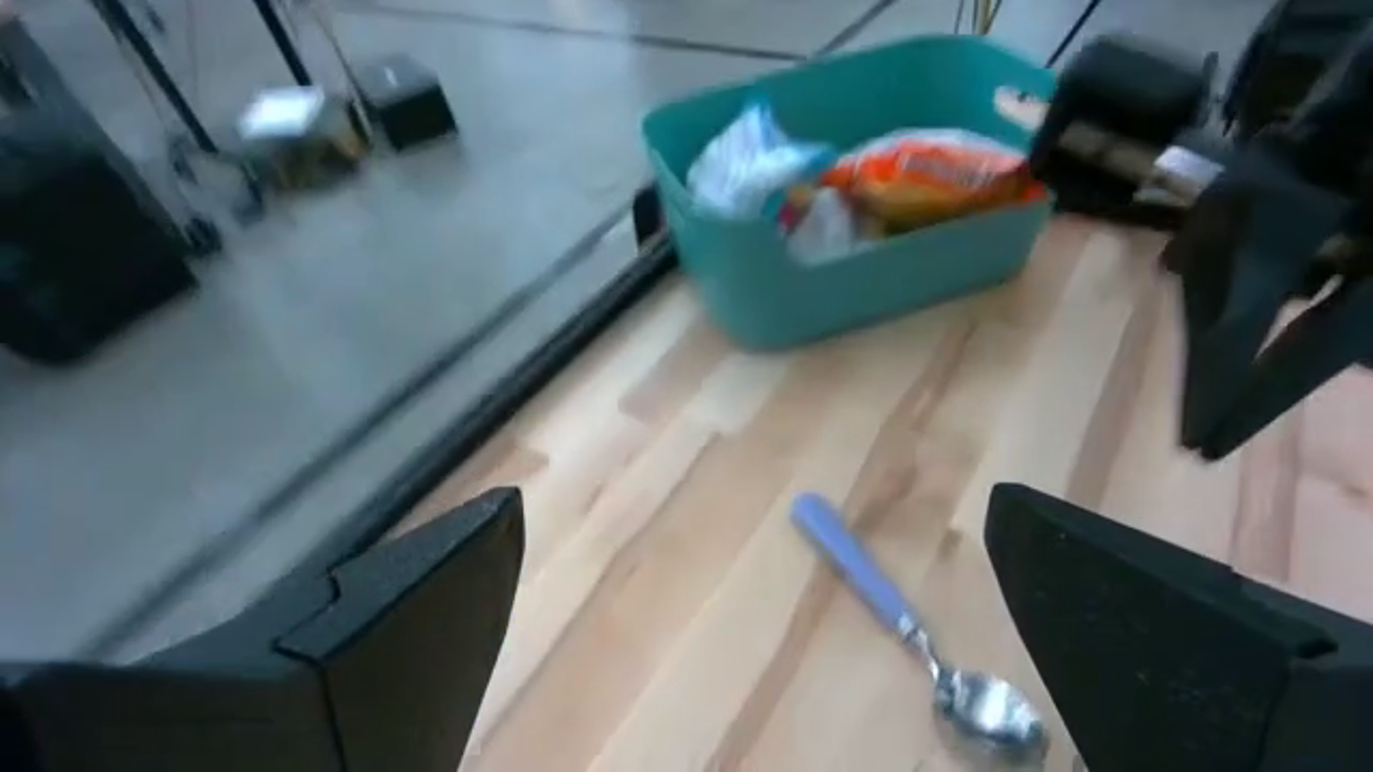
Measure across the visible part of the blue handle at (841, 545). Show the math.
Physical size: about 8.8 cm
Endpoints: (798, 496), (911, 626)
Size in the image = sqrt((911 - 798)^2 + (626 - 496)^2) = 172 px
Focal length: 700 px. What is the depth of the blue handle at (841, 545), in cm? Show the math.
Distance from the camera = focal length * physical size / size in the image = 700 * 8.8 / 172 = 35.8 cm
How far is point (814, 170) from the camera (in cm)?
43.4
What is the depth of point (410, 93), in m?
2.810
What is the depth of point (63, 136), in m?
1.911
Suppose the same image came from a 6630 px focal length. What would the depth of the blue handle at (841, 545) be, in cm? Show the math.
Distance from the camera = focal length * physical size / size in the image = 6630 * 8.8 / 172 = 339.2 cm
